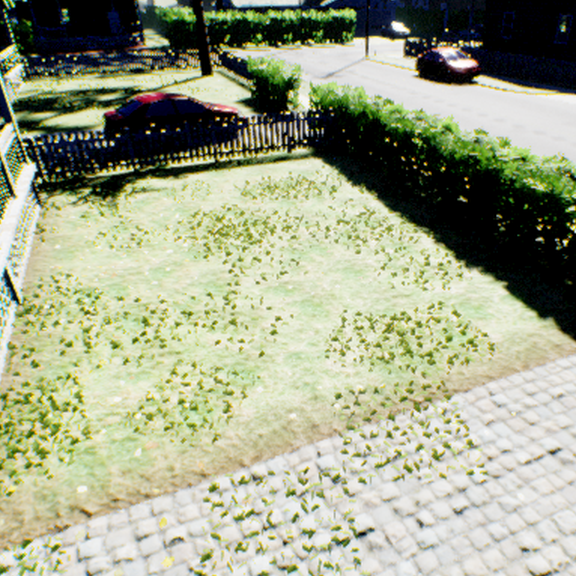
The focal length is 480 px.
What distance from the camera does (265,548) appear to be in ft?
15.3

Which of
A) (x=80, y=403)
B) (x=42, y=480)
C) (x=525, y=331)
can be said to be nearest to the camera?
(x=42, y=480)

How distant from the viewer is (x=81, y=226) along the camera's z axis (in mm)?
11837

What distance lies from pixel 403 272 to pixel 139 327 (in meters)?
4.83

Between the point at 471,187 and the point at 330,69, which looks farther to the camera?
the point at 330,69

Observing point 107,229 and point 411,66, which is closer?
point 107,229

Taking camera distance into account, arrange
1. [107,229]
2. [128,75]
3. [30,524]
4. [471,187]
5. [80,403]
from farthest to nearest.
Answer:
[128,75] > [107,229] > [471,187] > [80,403] > [30,524]

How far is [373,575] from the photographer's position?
14.6 feet

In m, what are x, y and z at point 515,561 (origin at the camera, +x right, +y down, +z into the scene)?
(2.17, 2.60, 4.41)

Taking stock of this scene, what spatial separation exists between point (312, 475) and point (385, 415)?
50.4 inches

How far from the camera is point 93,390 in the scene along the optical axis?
6.90 metres

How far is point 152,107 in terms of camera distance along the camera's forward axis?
16836mm

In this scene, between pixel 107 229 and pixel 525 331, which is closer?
pixel 525 331

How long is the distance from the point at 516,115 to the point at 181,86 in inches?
754

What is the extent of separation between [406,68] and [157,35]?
47939 millimetres

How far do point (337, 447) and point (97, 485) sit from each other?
8.90 ft

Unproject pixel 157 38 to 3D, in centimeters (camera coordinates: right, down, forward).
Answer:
(-1665, -3237, 6401)

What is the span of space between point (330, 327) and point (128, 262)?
15.4ft

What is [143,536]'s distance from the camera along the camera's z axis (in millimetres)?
4991

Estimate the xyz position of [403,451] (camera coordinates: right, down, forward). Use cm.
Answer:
(138, 194, 559)

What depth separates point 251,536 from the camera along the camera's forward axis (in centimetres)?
487

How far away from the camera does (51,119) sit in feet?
73.1

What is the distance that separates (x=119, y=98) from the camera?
2646 cm
